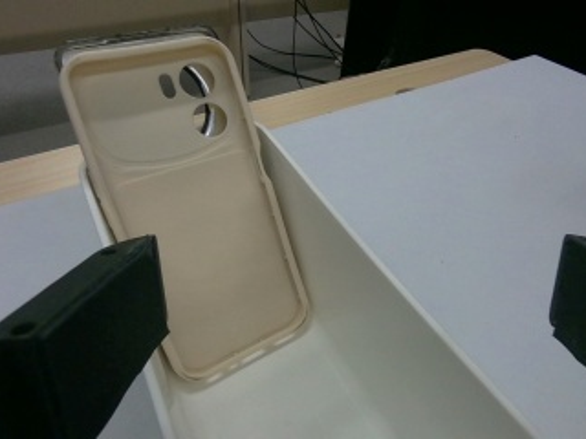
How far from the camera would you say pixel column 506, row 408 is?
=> 4.7 in.
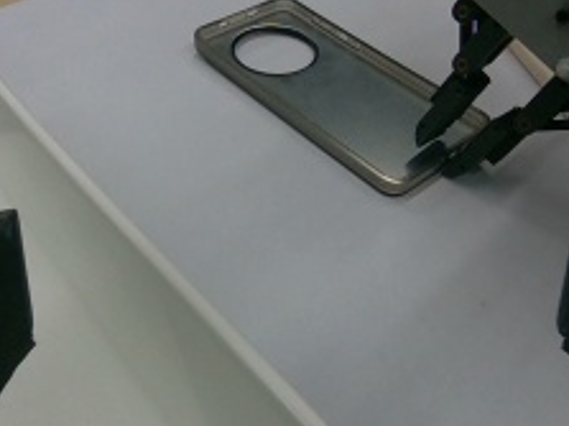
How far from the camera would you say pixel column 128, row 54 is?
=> 12.9 in.
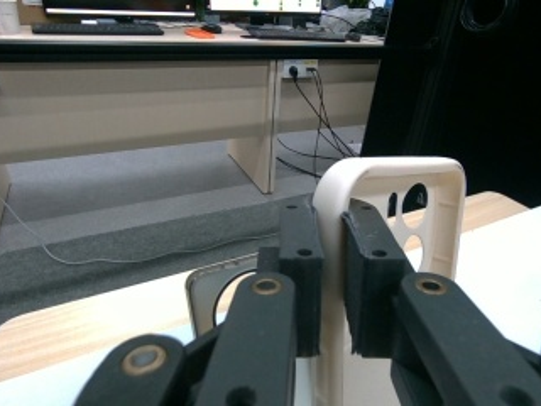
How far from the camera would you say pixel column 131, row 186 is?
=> 76.8 in.
